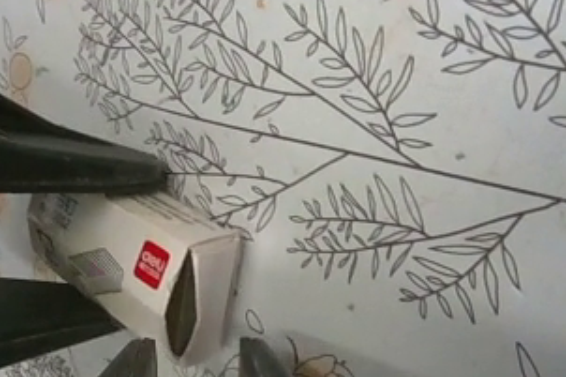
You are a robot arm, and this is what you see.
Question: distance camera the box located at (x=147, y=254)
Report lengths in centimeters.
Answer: 15.7 cm

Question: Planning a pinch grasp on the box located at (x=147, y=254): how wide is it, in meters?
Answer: 0.030 m

